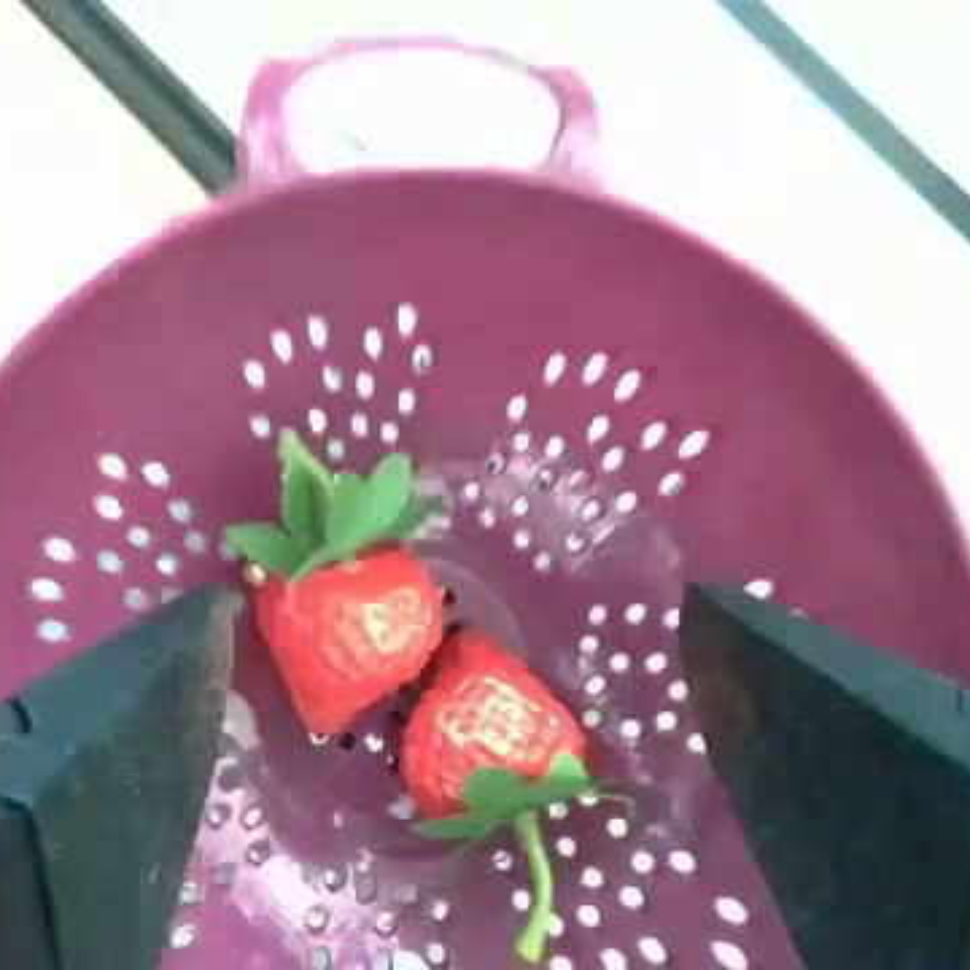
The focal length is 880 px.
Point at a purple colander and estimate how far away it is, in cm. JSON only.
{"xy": [480, 321], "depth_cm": 15.8}
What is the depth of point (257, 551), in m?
0.163
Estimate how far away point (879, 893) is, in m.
0.072
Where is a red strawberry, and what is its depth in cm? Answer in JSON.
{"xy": [348, 594], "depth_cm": 15.9}
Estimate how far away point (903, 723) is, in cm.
6.9
